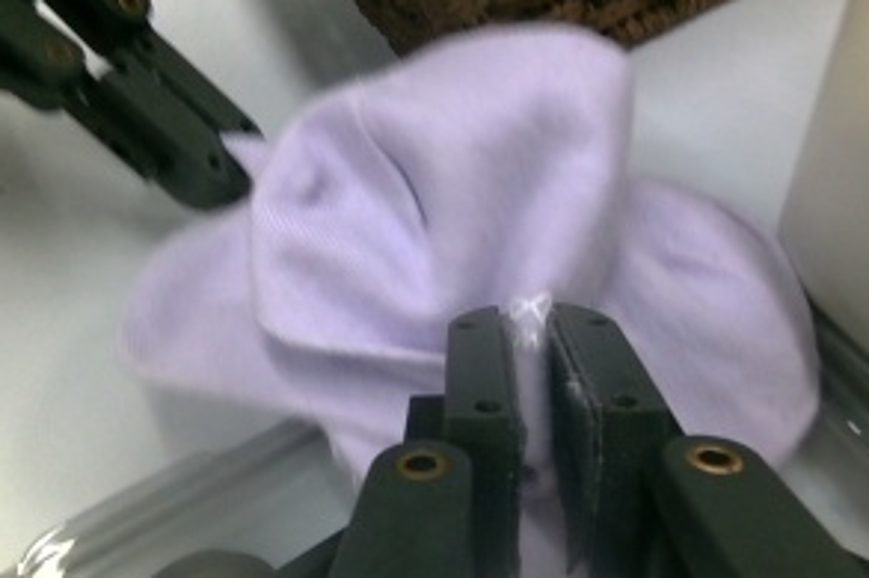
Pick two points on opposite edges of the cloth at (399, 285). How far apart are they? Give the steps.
Physical span ≈ 11.5 cm
Edge pixels: (122, 335), (744, 225)
Span in the image = √((744 − 122)² + (335 − 225)²) = 632 px
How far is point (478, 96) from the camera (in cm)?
10.8
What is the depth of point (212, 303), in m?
0.109
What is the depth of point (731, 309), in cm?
10.9
